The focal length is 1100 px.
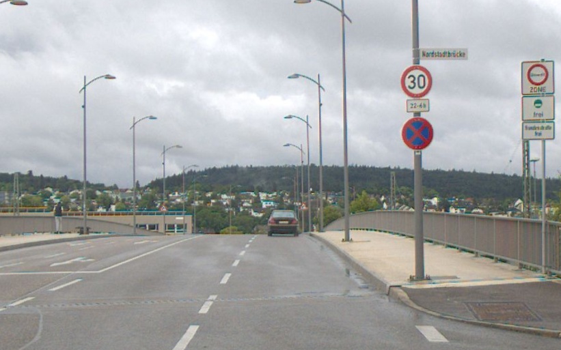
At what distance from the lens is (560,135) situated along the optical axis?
65.6 feet

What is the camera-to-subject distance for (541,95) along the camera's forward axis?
2019 cm

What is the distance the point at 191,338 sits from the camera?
13.4 m

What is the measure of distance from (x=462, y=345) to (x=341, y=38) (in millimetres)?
28303

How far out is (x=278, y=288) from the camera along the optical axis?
21.0 metres

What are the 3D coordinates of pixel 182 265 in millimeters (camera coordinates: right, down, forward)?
(-2604, 2294, 29387)

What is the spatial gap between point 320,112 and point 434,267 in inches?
1558

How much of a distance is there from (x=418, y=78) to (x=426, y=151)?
50.4 inches

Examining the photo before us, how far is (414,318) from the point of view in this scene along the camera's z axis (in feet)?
52.4

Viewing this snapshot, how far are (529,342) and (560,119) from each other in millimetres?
7229

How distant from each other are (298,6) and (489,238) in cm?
1736

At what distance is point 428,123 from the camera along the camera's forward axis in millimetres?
20083

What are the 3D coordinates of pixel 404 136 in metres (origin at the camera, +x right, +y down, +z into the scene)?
(2.26, -0.68, 20.13)

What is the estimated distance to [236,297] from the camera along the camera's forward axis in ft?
63.2

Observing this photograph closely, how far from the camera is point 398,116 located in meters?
20.2

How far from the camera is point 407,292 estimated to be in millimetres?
18188

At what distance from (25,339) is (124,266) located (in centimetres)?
1622

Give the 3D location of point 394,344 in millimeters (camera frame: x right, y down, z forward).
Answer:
(1373, 1952, 13174)
